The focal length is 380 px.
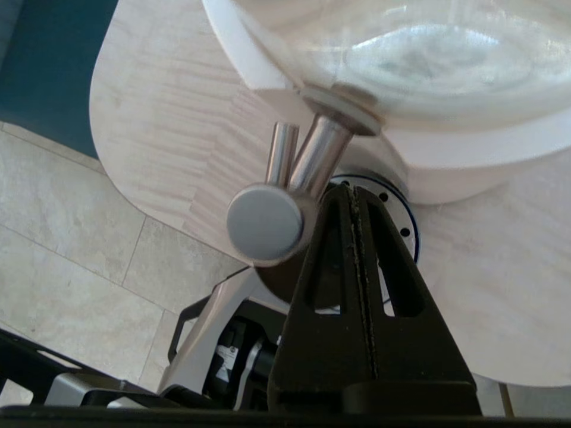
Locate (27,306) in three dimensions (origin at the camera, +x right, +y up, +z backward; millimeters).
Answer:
(-953, -343, -1485)

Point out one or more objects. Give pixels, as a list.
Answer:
- cup (281, 282)

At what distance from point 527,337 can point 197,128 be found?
378 millimetres

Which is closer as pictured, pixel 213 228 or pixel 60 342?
pixel 213 228

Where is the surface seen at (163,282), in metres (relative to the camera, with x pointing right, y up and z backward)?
(-0.390, -0.220, -1.270)

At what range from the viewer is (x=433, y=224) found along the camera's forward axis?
34.0cm

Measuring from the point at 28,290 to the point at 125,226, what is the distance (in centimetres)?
50.0

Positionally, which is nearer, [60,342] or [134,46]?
[134,46]

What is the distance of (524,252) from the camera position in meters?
0.312

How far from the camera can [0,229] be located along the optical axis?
154.1 centimetres

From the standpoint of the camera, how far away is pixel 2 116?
1.018m

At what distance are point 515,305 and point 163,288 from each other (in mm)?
1135

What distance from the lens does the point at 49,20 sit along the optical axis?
0.959 metres

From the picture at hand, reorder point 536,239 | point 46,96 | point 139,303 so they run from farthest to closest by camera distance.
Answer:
1. point 139,303
2. point 46,96
3. point 536,239

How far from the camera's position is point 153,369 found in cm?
128.1

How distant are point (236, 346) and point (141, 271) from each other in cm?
52.1

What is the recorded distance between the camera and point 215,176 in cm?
41.5

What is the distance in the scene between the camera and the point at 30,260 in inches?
58.44
